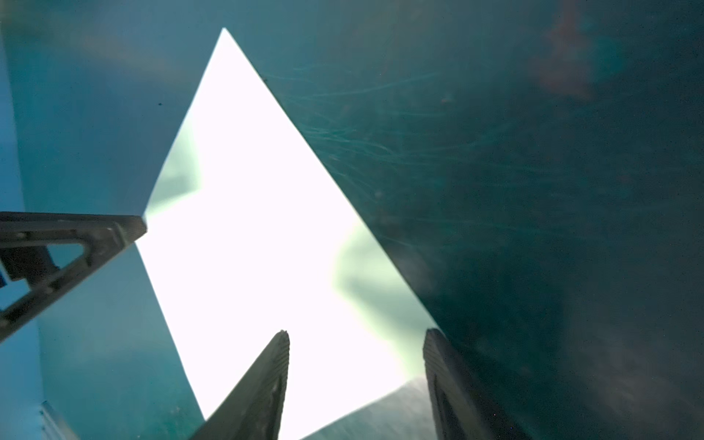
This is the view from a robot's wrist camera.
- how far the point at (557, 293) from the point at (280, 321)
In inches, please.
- About 4.9 in.
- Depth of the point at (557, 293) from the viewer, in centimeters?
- About 7.6 cm.
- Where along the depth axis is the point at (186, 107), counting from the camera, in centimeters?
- About 17.1 cm.
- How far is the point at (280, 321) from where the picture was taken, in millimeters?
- About 137 mm.
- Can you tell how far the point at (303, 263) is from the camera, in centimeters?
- About 12.6 cm.
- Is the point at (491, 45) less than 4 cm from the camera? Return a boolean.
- False
